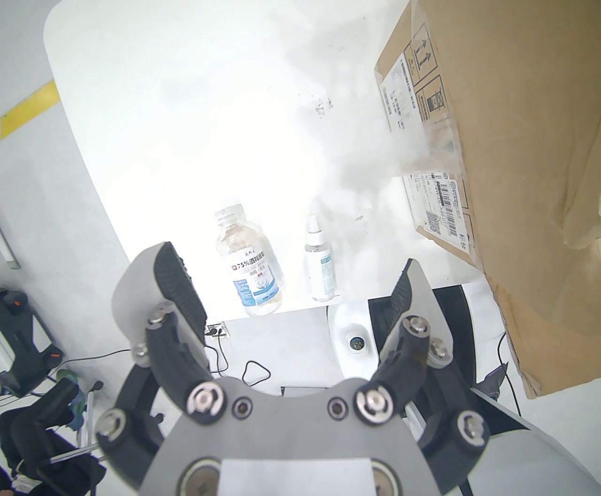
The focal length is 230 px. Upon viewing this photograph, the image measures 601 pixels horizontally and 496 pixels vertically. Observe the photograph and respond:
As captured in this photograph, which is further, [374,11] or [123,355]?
[123,355]

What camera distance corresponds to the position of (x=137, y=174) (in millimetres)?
365

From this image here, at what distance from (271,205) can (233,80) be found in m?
0.182

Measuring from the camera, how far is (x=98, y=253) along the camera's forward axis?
1.173 m

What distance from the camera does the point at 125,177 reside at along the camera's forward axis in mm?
368

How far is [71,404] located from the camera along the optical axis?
1315 millimetres

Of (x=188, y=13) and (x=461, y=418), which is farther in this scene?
(x=188, y=13)

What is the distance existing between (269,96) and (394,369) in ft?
1.155

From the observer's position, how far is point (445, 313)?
753 millimetres

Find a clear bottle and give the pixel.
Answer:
(249, 272)

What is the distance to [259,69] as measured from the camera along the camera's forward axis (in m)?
0.297

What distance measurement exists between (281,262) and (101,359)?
1.714 meters

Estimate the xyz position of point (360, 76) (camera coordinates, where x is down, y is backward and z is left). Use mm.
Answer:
(-231, -287, -91)

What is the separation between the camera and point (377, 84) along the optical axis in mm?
288

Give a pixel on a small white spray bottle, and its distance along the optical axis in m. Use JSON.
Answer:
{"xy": [319, 269], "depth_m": 0.348}

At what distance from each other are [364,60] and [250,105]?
0.534 feet

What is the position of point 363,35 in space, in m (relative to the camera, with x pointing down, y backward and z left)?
(-0.275, -0.271, -0.091)

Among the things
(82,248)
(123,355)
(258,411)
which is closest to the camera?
(258,411)

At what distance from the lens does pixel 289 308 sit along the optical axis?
0.423 metres
